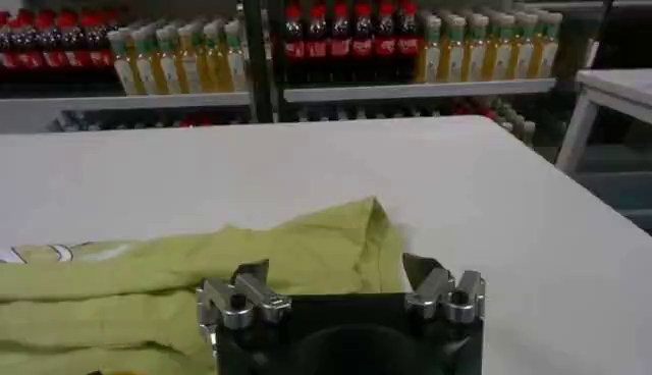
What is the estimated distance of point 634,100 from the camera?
80.8 centimetres

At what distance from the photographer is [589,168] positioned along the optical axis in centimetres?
201.3

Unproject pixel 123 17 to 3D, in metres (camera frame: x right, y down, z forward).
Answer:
(-0.729, -0.622, 1.180)

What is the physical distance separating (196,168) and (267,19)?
64.6 centimetres

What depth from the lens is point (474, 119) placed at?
0.647 m

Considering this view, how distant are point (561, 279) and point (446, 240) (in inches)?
4.07

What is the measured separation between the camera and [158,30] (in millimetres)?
1063

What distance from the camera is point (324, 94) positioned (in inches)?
43.95

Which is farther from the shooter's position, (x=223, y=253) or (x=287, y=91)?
(x=287, y=91)

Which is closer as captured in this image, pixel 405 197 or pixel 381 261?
pixel 381 261

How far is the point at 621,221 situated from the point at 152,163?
2.029ft

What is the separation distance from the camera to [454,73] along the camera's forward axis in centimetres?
110.4

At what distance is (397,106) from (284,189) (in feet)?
3.336

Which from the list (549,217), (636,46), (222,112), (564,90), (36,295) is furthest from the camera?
(636,46)

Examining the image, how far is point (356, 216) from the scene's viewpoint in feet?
1.203

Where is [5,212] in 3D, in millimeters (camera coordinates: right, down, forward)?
(-400, 22, 412)

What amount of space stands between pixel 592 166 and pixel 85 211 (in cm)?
249.4

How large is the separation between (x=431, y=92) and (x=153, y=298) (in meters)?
1.053

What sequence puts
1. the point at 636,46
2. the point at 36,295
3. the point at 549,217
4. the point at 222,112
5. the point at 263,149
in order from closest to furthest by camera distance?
the point at 36,295 → the point at 549,217 → the point at 263,149 → the point at 222,112 → the point at 636,46

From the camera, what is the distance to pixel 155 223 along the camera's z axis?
0.386 metres

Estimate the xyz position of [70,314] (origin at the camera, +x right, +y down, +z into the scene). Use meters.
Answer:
(-0.213, 0.099, 0.274)

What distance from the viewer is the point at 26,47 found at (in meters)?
1.051

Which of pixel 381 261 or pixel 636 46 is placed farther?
pixel 636 46
